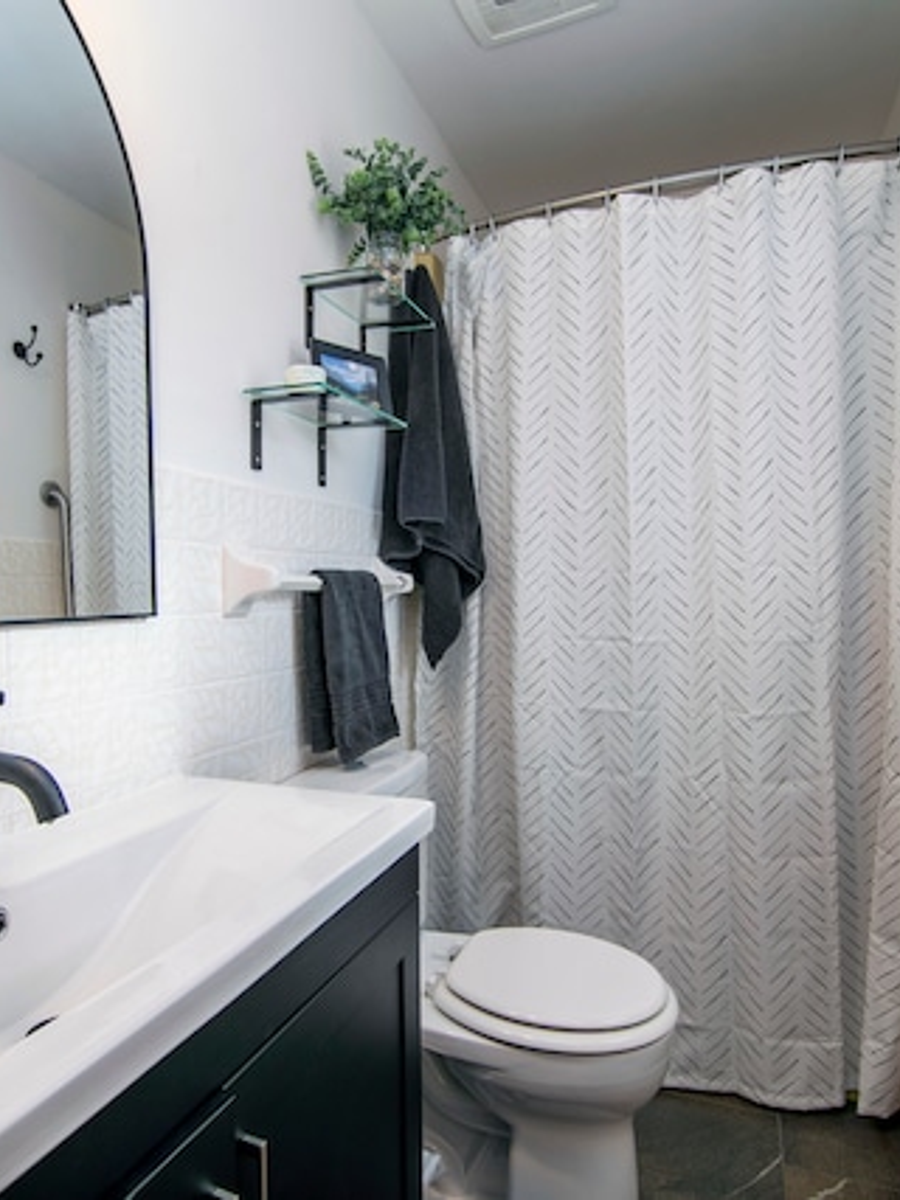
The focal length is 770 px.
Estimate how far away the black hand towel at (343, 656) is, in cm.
149.1
